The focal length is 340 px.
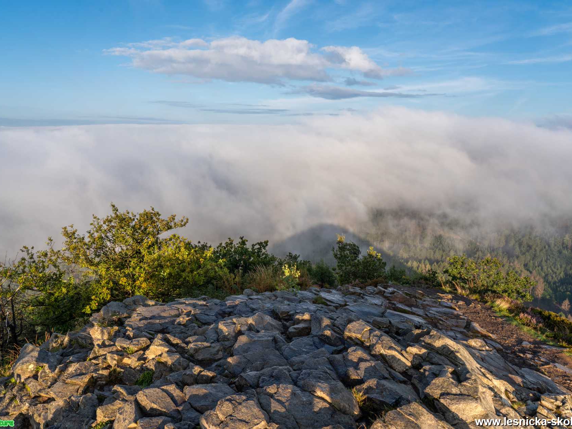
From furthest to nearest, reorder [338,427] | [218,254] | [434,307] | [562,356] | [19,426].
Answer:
1. [218,254]
2. [434,307]
3. [562,356]
4. [19,426]
5. [338,427]

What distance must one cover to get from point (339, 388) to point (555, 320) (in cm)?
1451

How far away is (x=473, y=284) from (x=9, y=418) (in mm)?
22447

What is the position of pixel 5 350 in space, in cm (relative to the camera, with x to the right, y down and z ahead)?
(-1066, 519, 1249)

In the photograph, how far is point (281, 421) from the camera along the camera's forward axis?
5.06 m

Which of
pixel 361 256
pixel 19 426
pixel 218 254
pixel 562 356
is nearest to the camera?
pixel 19 426

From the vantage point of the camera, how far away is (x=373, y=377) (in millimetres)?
6190

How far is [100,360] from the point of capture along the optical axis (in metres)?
7.18

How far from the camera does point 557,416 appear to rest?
6643 millimetres

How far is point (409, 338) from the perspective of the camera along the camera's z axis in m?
8.31

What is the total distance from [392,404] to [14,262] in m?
14.7

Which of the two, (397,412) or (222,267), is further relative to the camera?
(222,267)

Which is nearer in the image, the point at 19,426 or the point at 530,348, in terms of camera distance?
the point at 19,426

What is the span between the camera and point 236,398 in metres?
5.25

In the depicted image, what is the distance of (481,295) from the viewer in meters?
19.3

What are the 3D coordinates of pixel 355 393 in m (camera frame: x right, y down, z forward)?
(1.17, 3.05, 5.78)

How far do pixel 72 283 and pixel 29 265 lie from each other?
1934 millimetres

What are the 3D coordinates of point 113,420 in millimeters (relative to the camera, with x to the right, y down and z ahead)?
(-2896, 3469, 5566)

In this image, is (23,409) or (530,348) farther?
(530,348)

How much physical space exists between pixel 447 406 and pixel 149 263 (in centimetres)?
1128

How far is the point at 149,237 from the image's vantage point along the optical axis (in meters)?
15.1

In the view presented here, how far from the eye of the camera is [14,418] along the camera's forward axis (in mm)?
6425

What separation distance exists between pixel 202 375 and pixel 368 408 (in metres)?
2.99
